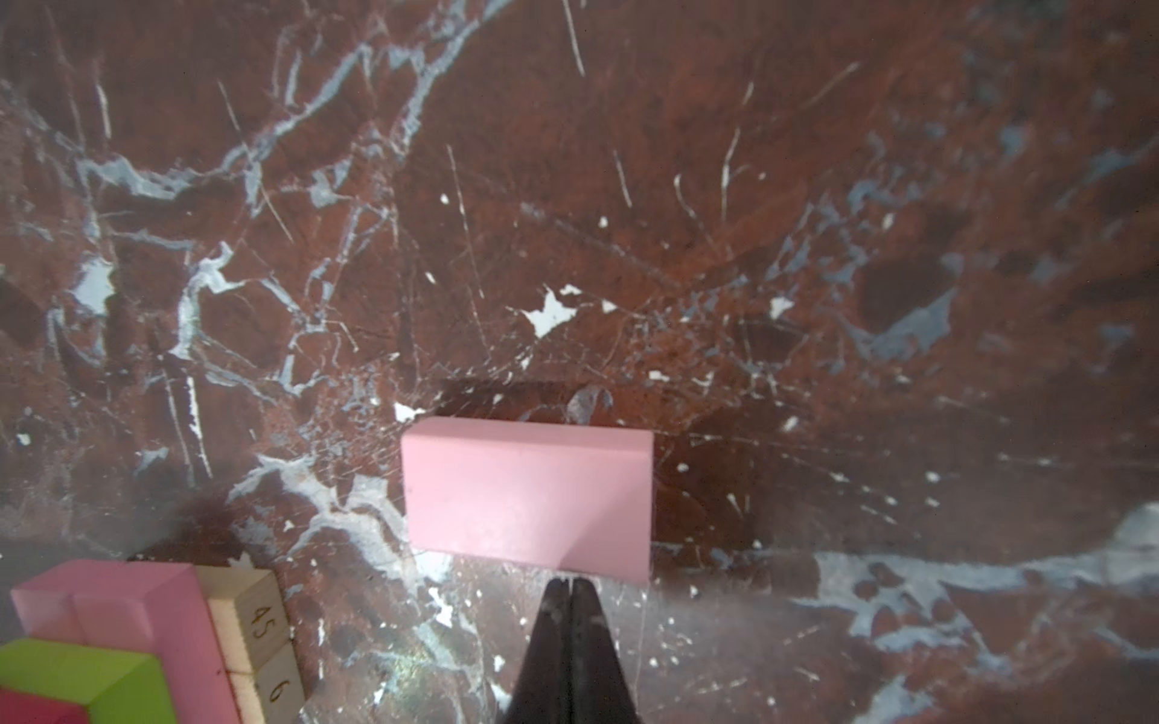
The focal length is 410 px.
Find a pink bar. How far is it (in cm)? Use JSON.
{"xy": [533, 493], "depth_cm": 9.4}
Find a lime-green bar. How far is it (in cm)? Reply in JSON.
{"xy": [114, 682], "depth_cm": 10.4}
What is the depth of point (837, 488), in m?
0.092
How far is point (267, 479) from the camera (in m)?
0.133
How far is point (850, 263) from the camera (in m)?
0.084
